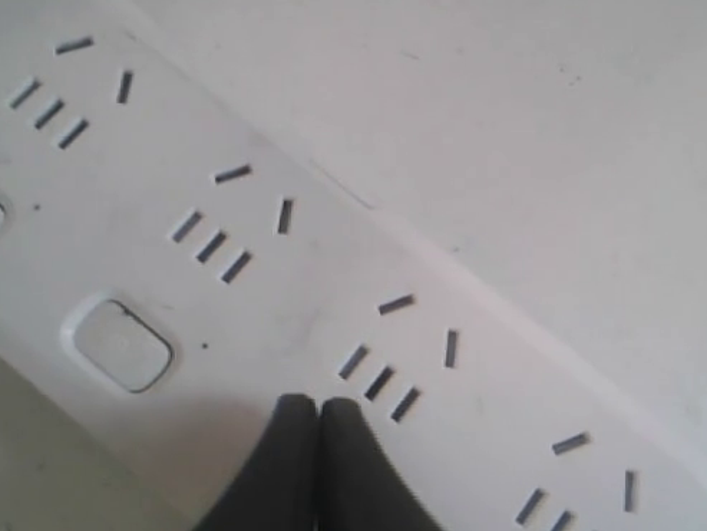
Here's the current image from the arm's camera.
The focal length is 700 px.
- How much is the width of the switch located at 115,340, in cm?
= 1.1
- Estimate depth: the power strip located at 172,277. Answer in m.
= 0.127
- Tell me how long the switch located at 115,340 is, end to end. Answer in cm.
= 1.7
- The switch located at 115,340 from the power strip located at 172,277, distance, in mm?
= 15
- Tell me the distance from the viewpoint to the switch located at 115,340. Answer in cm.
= 12.4
